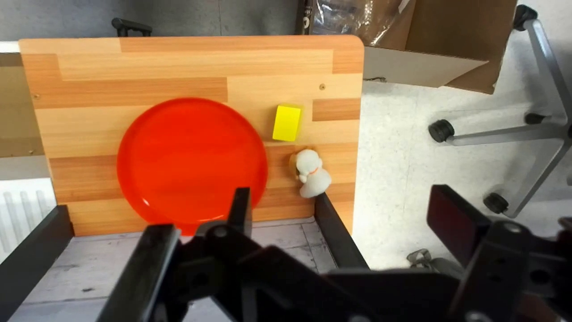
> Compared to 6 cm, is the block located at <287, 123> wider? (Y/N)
N
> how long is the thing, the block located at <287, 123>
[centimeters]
4.6 cm
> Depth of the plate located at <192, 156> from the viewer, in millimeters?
419 mm
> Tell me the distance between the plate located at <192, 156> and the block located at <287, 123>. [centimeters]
12.9 cm
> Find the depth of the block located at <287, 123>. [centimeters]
40.1 cm
